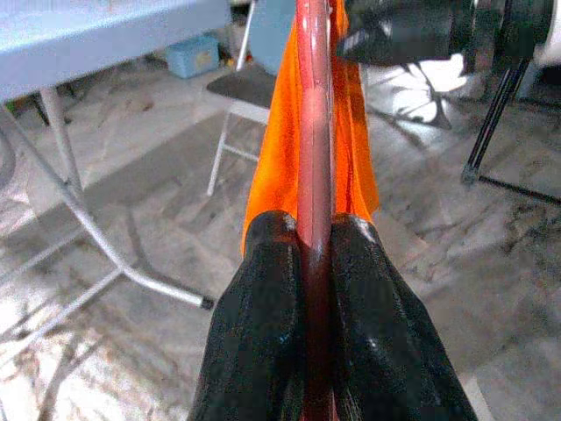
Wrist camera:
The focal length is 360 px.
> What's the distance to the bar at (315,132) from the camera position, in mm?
approx. 92 mm
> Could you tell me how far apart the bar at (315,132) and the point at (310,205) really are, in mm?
approx. 21 mm
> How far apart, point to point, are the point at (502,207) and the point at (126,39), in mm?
approx. 1248 mm
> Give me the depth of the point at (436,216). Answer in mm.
approx. 1185 mm
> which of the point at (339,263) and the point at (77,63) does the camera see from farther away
the point at (77,63)
